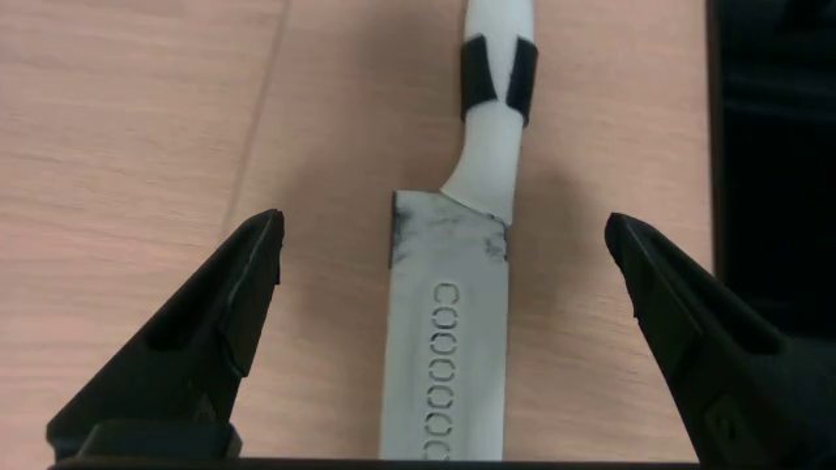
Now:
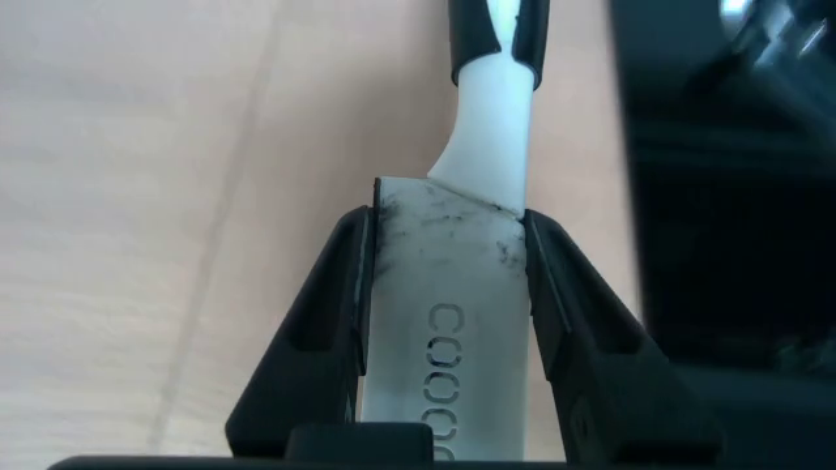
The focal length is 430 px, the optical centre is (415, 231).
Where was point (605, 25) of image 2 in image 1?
out of view
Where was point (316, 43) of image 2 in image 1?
out of view
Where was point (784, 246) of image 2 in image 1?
out of view
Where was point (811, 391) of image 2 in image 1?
out of view
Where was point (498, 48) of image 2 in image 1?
moved
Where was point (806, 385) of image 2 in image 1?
out of view
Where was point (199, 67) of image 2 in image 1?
out of view
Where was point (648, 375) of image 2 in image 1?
on the gripper
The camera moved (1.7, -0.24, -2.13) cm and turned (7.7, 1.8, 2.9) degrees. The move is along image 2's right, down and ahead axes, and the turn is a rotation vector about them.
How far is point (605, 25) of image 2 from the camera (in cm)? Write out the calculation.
Same point in image 1: out of view, so can't triangulate
Estimated depth: about 27.4 cm
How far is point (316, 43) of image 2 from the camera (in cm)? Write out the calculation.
Same point in image 1: out of view, so can't triangulate
Estimated depth: about 26.7 cm
